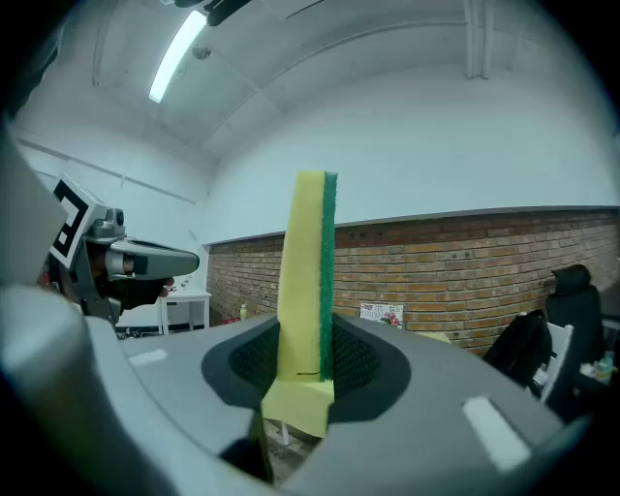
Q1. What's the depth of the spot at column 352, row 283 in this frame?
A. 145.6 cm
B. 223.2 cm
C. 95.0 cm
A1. C.

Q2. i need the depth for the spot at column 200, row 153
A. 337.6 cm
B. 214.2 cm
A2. B.

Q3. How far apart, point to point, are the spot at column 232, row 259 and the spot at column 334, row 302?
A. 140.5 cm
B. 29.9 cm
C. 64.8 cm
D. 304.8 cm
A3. A.

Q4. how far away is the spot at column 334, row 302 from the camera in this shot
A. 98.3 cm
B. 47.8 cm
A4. A.

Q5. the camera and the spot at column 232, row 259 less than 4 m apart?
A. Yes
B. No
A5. A.

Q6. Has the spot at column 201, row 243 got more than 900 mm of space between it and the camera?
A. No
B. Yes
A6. B.

